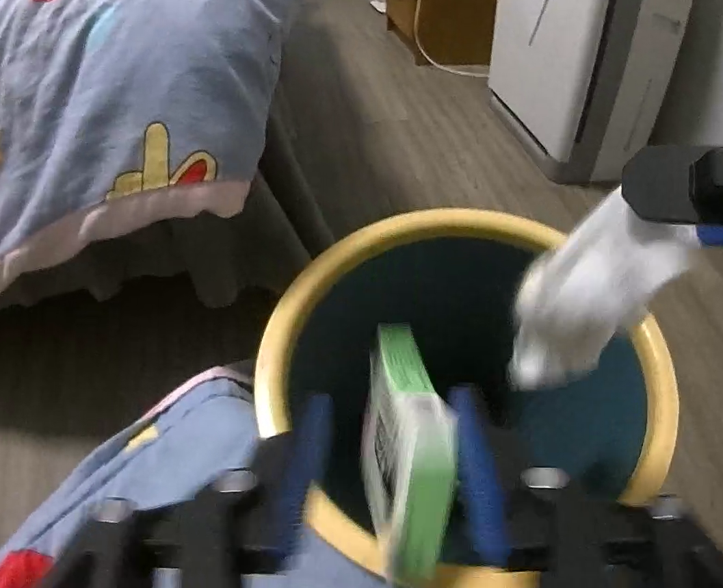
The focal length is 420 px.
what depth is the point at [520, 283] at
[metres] approximately 0.325 metres
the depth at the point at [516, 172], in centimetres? approximately 79.4 centimetres
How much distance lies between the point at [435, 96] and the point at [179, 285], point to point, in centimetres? approximately 80.1 centimetres
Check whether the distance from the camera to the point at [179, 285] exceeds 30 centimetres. yes
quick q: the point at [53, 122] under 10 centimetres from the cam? no
